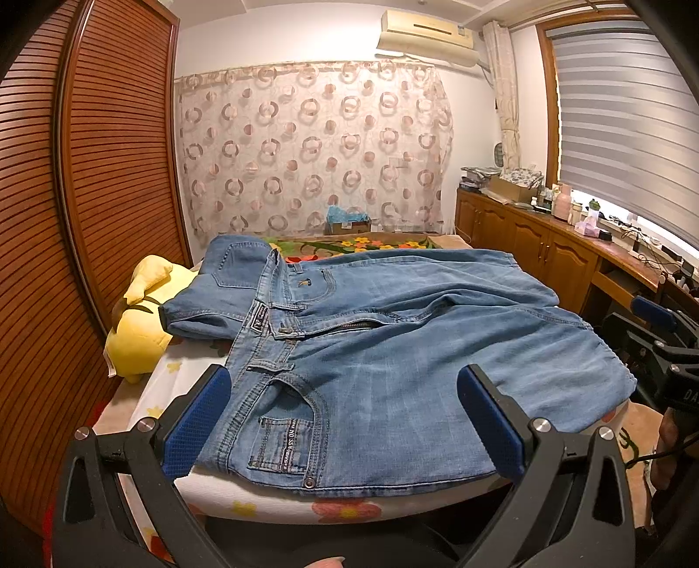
Seen from the camera, which is farther off, the plush toy at 140,323 or pixel 355,83?
Answer: The farther one is pixel 355,83.
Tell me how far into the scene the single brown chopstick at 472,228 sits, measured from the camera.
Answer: This image doesn't seem to have a single brown chopstick in it.
Pixel 518,133 vs pixel 316,262: is the first one farther from the camera? Write 1 for yes and 0 for no.
Answer: 1
Give the pixel coordinates of the jeans.
Answer: 393,350
farther from camera: pixel 189,353 or pixel 229,251?
Answer: The more distant is pixel 229,251.
I need to know: is the bed at 271,507 over 10 centimeters from the camera? Write 1 for yes and 0 for no.
Answer: 1
Estimate the distance that separates the curtain at 315,149 and pixel 369,366.
Answer: They're about 195.9 centimeters apart.
